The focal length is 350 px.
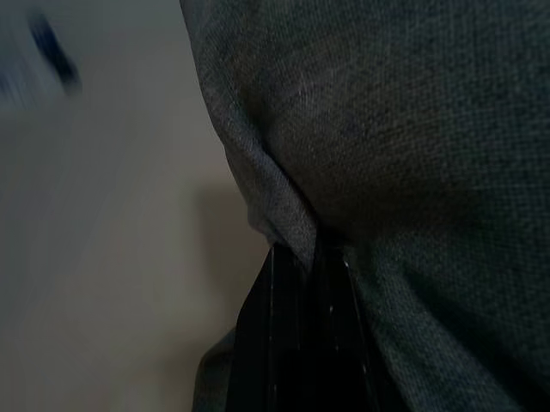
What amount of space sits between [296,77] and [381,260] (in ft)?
0.135

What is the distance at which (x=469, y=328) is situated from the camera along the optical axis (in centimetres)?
6.1

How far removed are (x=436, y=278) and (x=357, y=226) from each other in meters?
0.019

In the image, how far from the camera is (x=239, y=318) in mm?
71

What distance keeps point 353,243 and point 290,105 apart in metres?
0.034

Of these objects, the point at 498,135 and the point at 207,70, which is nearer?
the point at 498,135

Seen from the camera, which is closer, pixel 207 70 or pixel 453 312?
pixel 453 312

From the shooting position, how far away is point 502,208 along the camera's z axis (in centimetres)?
5.3

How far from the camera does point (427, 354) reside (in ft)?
0.206

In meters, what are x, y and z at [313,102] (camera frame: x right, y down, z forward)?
(0.007, -0.020, 0.069)

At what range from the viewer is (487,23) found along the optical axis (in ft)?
0.171

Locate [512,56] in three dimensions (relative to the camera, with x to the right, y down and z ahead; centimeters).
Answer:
(3.5, -2.2, 5.1)

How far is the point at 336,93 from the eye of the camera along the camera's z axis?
0.065 meters

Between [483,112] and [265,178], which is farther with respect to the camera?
[265,178]

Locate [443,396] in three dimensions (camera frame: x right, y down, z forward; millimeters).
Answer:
(29, 34, 61)

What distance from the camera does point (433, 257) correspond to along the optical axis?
63 mm

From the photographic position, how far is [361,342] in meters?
0.062

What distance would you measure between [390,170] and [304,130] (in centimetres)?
2.0

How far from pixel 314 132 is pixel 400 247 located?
28mm

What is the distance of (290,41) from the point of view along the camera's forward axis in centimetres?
7.0

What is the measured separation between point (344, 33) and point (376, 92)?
0.043 feet
